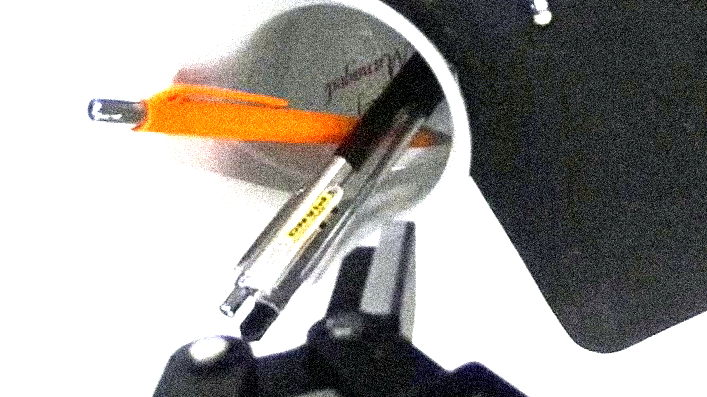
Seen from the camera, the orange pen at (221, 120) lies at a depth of 0.22 m.
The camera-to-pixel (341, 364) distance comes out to 0.11 m.
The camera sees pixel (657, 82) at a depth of 0.27 m.
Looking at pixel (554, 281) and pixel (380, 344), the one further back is pixel (554, 281).
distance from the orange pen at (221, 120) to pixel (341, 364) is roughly 0.12 m
